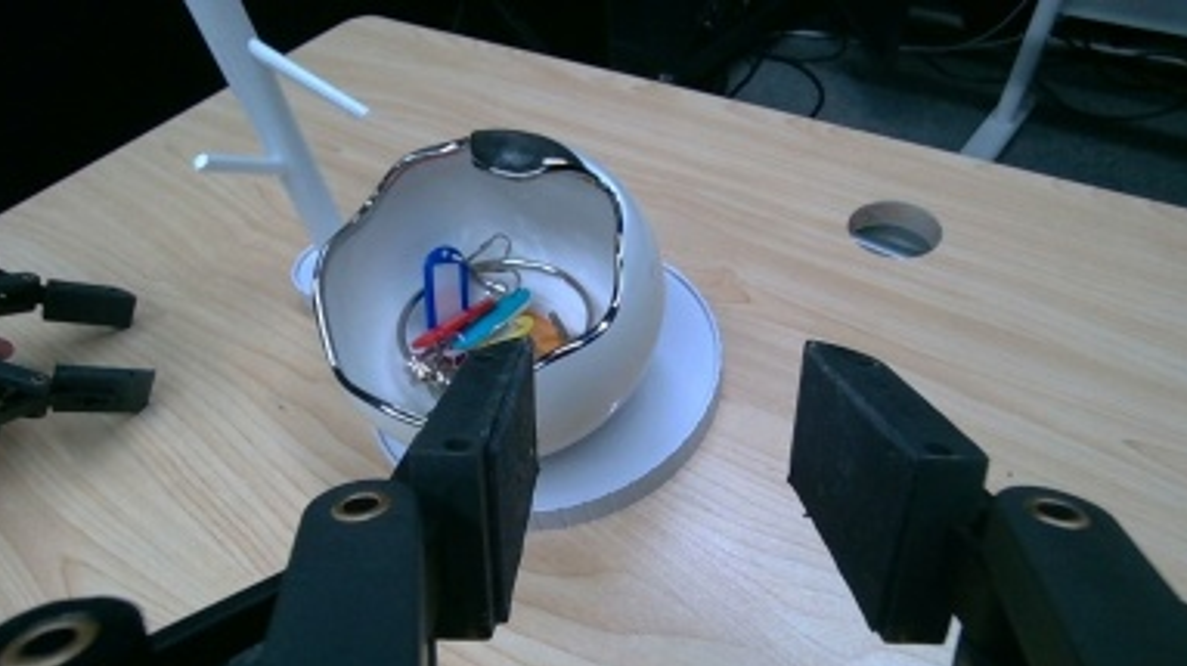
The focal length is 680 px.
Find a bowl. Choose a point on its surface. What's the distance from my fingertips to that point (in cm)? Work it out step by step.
Where the fingertips would meet: at (665, 410), depth ≈ 11.2 cm
Bowl: at (497, 196), depth ≈ 30.2 cm
Ahead = object depth - fingertip depth = 30.2 - 11.2 = 19.0 cm
Right of the fingertips ≈ -6.0 cm
Down from the fingertips ≈ -8.5 cm
Straight-line distance = √(ahead² + right² + down²) = √(19.0² + (-6.0)² + (-8.5)²) = 21.7 cm
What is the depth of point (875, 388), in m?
0.088
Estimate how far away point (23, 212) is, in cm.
48.1
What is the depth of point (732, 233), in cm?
38.5
